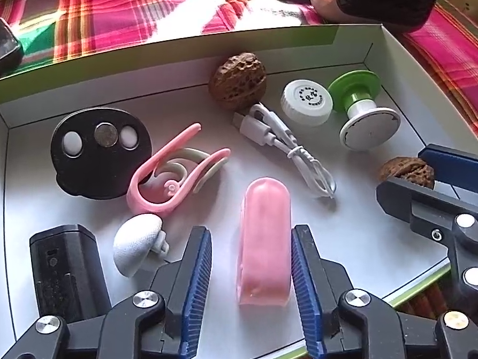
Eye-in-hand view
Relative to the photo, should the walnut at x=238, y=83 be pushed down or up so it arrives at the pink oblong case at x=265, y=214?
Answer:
down
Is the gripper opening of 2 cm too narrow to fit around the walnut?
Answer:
yes
